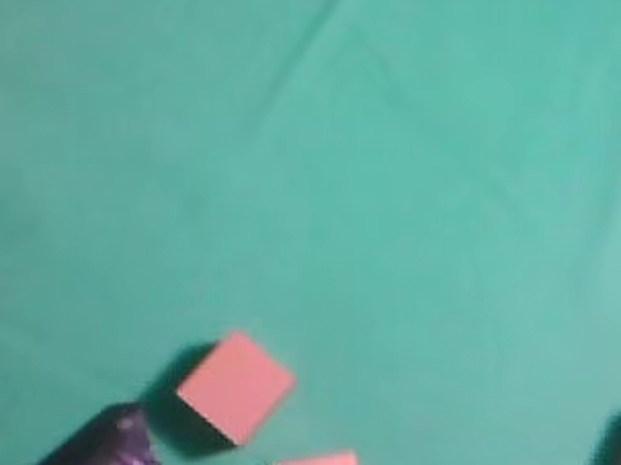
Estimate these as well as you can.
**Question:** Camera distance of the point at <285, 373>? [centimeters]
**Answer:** 36.8 centimeters

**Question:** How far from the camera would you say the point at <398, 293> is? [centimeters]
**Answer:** 40.0 centimeters

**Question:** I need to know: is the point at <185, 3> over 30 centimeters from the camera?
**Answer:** yep

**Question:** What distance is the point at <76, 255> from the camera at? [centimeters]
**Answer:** 40.3 centimeters

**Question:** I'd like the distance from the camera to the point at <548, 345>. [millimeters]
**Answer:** 395 millimeters

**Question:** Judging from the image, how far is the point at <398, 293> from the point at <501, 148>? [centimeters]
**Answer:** 7.6 centimeters

